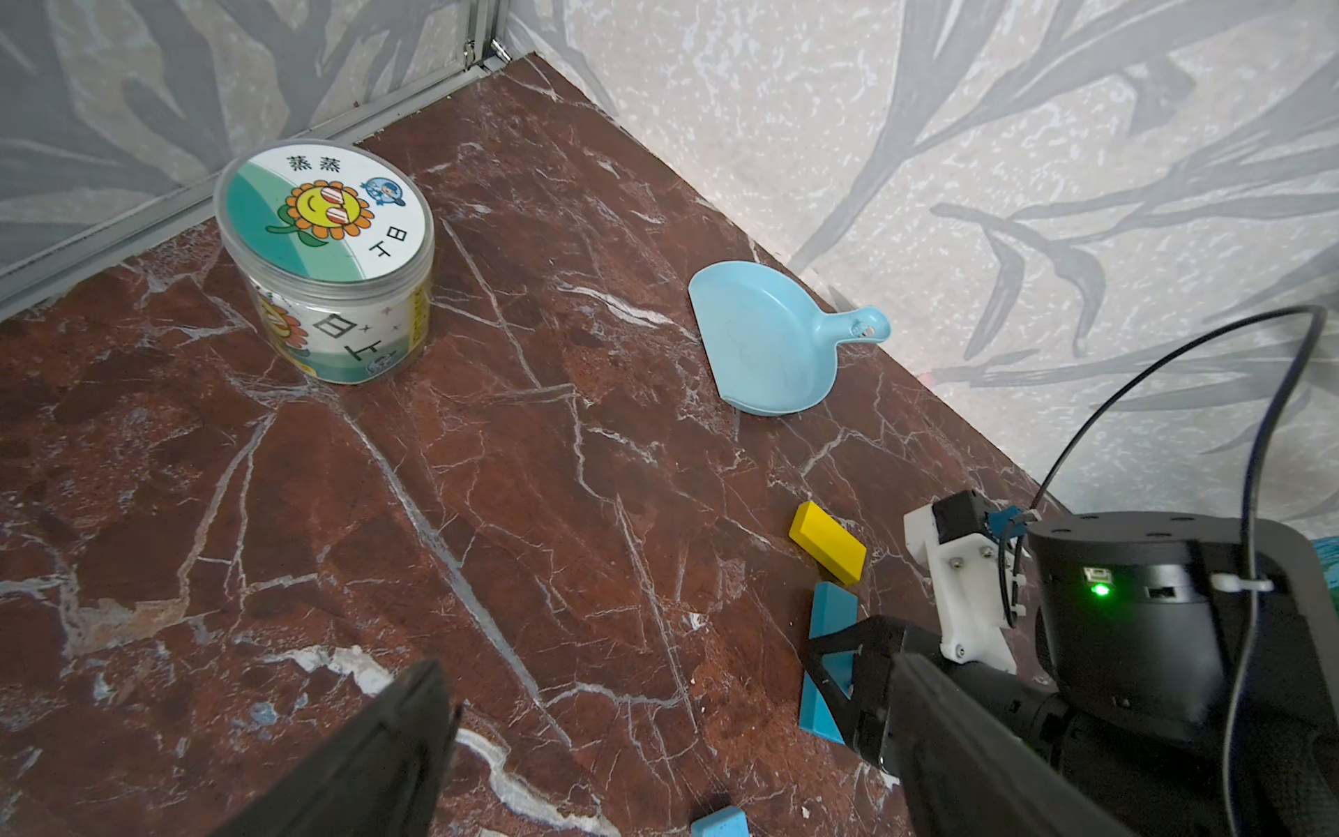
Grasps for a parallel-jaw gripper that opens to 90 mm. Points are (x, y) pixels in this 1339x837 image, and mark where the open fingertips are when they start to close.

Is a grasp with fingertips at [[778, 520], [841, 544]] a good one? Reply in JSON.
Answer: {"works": false, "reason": "finger_hits_object"}

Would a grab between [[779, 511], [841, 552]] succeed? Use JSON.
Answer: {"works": false, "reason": "finger_hits_object"}

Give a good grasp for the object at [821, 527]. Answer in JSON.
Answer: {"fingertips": [[778, 521], [862, 587]]}

